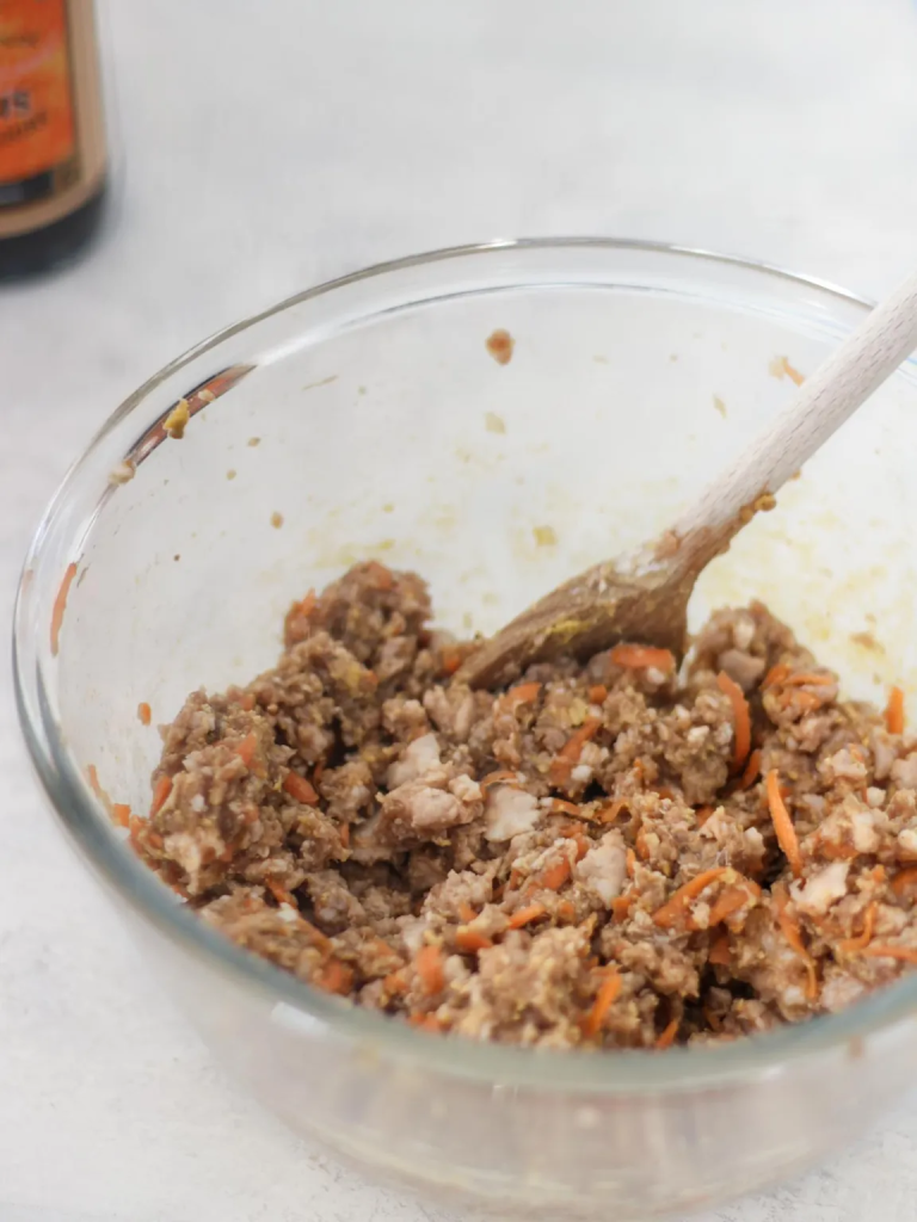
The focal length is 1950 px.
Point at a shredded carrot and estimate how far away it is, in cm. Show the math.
Position in the image: (783, 824)
Edge pixels: (769, 771), (798, 877)
Apparent size = sqrt((798 - 769)^2 + (877 - 771)^2) = 110 px
True size ≈ 2.3 cm
Distance = focal length * true size / apparent size = 1950 * 2.3 / 110 = 40.8 cm
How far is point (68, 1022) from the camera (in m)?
0.433
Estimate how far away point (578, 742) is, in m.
0.431
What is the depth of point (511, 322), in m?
0.473
